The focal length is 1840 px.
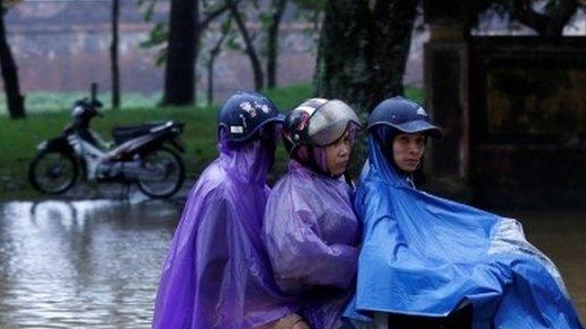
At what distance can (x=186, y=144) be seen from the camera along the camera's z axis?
89.3 feet

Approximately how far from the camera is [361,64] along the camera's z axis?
52.1ft

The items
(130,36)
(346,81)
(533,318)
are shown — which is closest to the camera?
(533,318)

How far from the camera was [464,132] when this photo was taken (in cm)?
1823

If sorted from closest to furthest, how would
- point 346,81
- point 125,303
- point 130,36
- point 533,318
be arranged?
point 533,318
point 125,303
point 346,81
point 130,36

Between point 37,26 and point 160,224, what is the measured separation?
121 feet

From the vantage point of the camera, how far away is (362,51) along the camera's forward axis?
1586 centimetres

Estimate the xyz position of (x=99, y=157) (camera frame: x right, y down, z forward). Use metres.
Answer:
(-2.22, -0.08, 21.18)

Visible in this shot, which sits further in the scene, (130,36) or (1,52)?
(130,36)

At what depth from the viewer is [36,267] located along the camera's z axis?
14055 millimetres

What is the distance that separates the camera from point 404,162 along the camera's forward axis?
23.1 feet

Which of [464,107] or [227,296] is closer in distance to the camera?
[227,296]

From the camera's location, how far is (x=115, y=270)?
13.7 meters

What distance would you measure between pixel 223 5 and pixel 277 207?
3700 centimetres

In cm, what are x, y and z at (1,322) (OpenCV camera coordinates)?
(-175, 95, 1107)

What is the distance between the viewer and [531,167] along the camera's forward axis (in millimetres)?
18339

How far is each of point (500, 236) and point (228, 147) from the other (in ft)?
3.65

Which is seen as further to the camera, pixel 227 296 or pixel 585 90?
pixel 585 90

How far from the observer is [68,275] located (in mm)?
13478

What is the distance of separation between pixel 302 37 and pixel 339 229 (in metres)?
48.8

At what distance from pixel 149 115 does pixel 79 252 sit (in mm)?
17573

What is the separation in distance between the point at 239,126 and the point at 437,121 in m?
11.1

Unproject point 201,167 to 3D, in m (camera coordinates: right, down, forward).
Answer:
(-1.18, 0.04, 23.61)
